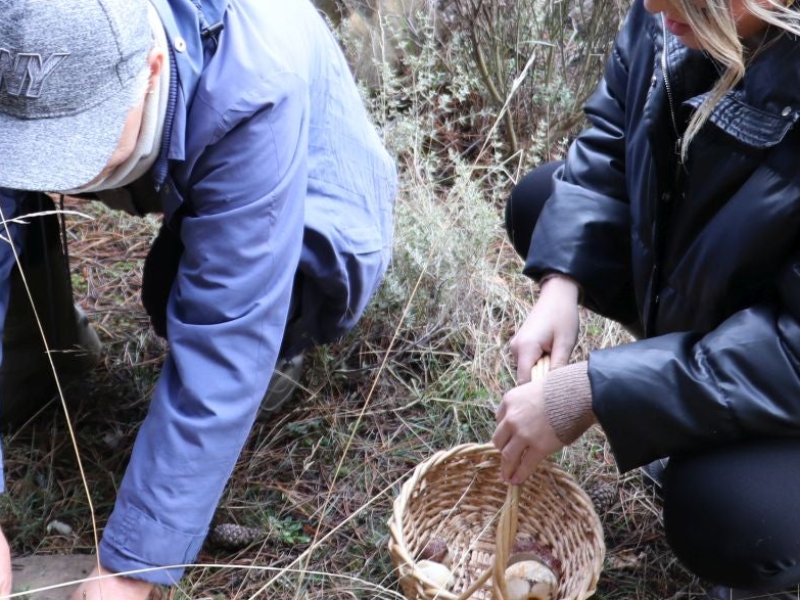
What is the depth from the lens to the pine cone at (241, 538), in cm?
223.8
